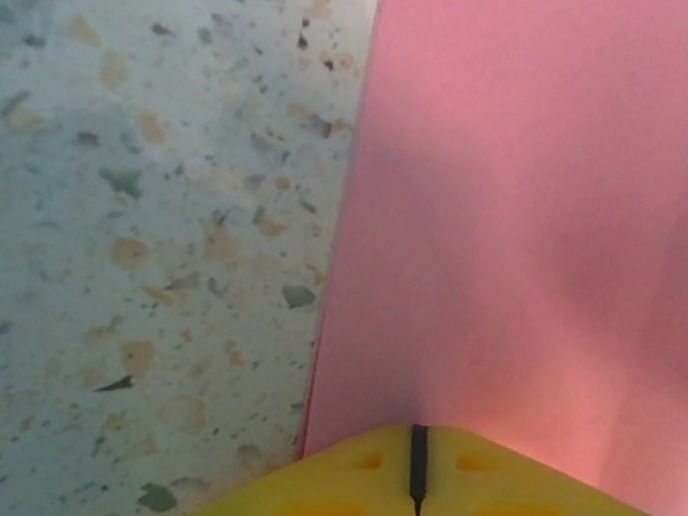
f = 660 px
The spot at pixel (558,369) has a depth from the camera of 97 millimetres.
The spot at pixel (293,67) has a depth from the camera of 63 millimetres.
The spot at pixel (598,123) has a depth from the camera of 81 millimetres.
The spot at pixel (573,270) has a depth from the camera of 90 millimetres.
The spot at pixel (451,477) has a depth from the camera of 74 millimetres.
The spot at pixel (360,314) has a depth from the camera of 80 millimetres.
